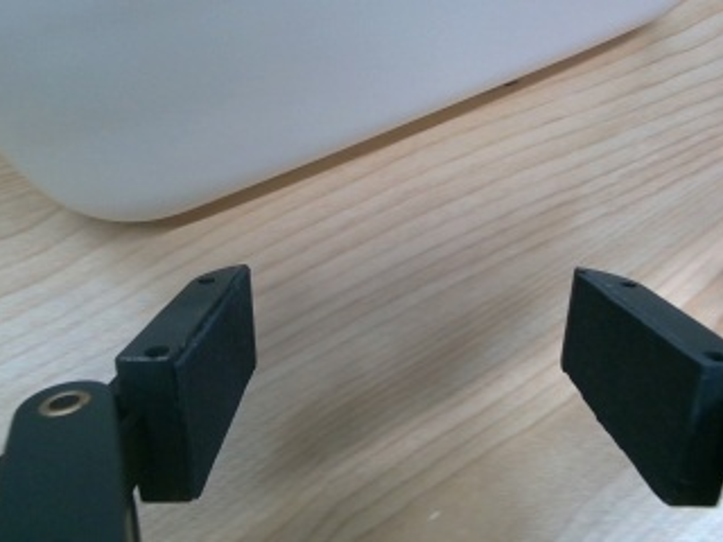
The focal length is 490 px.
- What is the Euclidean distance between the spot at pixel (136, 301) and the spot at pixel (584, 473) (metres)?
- roughly 0.123 m
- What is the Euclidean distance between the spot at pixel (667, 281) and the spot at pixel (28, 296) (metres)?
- roughly 0.181 m
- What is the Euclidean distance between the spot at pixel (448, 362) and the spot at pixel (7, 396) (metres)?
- roughly 0.110 m
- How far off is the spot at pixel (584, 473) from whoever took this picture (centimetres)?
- I'd say 11.8 cm.
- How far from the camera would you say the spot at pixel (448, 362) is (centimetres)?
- Approximately 13.0 cm.
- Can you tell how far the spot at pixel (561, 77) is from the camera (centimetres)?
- Its depth is about 18.2 cm.
